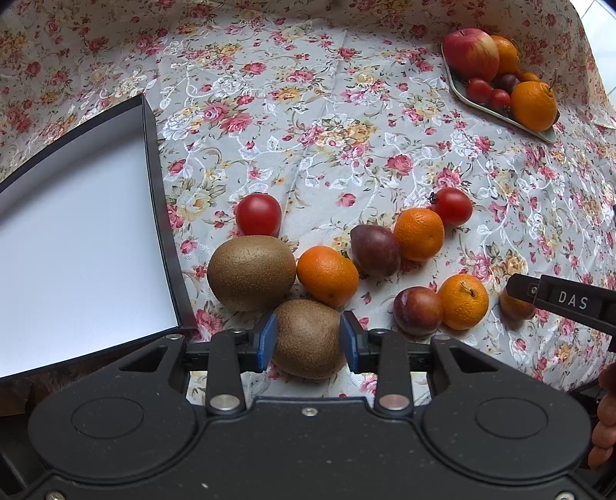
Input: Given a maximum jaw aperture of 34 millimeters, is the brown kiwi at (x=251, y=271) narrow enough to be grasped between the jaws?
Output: No.
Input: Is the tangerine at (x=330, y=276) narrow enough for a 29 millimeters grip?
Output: No.
